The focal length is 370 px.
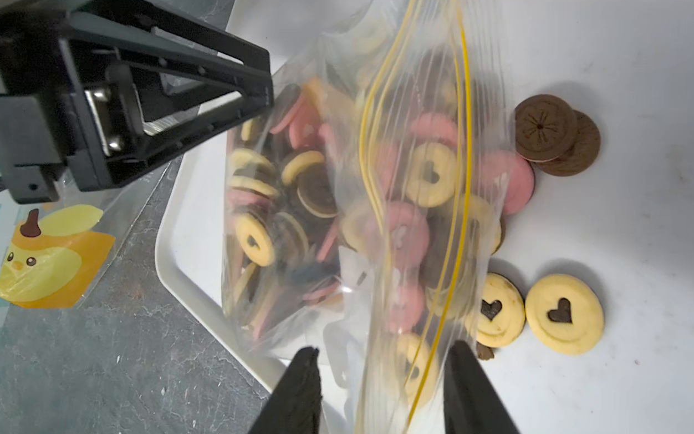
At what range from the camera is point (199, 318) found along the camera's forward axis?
1.001 ft

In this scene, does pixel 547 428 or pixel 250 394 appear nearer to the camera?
pixel 547 428

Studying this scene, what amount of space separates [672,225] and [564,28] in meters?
0.100

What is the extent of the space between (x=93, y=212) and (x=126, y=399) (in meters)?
0.160

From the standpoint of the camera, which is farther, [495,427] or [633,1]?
[633,1]

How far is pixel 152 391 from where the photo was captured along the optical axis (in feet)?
1.158

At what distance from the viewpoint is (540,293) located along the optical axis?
0.547 ft

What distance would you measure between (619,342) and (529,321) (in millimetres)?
35

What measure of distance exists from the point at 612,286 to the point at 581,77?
9.2 centimetres

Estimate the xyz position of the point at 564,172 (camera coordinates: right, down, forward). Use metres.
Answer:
(0.102, -0.020, 0.166)

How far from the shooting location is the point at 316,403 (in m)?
0.099

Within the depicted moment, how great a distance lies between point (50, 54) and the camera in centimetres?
14.2

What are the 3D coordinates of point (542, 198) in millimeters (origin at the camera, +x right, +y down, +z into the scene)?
(97, -9, 176)

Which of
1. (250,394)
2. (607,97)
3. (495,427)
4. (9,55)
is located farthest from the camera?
(250,394)

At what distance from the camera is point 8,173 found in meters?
0.157

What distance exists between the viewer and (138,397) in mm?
363

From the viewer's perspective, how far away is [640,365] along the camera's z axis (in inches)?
5.94
